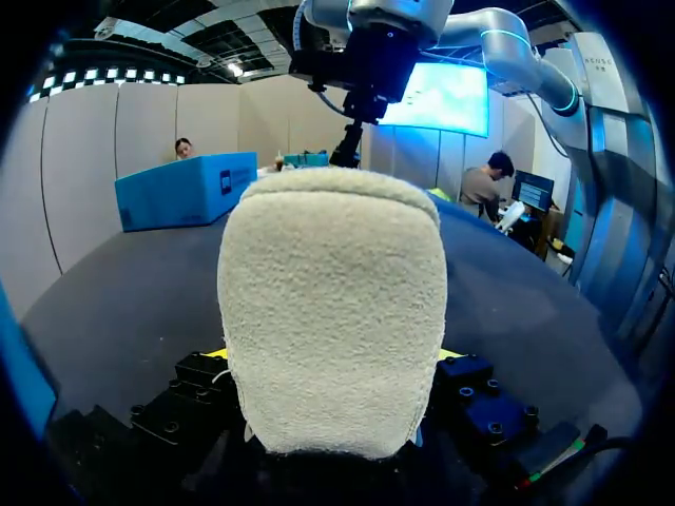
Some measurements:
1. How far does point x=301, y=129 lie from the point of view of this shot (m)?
I'd say 2.11 metres.
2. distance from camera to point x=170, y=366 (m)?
I'd say 0.12 metres.
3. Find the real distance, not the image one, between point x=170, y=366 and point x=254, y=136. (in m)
Around 2.72 metres.
